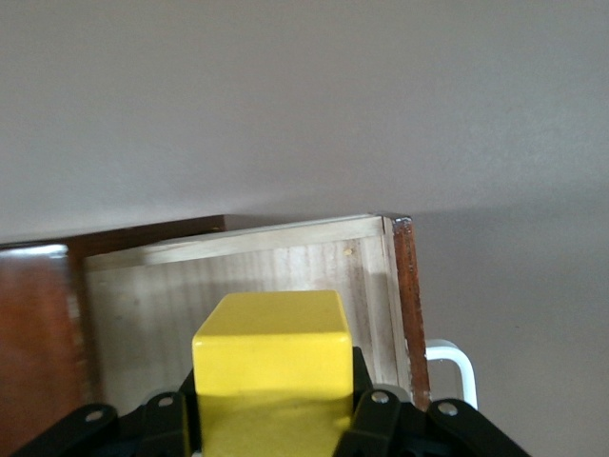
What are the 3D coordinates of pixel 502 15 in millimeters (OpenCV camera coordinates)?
(169, -185, 315)

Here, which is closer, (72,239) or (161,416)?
(161,416)

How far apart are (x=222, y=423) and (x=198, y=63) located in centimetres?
33.2

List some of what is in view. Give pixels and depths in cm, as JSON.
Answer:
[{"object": "yellow block", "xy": [273, 381], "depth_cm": 11.2}]

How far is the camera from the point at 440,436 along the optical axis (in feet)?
0.330

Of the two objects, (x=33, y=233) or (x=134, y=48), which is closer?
(x=134, y=48)

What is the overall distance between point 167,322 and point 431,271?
0.233 m

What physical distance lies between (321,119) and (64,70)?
266mm

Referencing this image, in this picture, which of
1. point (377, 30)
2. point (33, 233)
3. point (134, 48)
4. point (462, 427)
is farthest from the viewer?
point (33, 233)

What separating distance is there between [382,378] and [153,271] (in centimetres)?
16.0

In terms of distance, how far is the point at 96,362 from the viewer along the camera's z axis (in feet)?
0.557

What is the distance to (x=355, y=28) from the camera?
1.083 ft

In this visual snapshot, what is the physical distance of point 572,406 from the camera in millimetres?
339

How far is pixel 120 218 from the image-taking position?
1.229 ft

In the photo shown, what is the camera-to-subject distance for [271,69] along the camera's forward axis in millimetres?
343

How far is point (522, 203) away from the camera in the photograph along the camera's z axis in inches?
12.91

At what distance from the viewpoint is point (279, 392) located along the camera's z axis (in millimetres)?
113

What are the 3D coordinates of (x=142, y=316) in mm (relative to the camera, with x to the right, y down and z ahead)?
(-107, 56, 238)
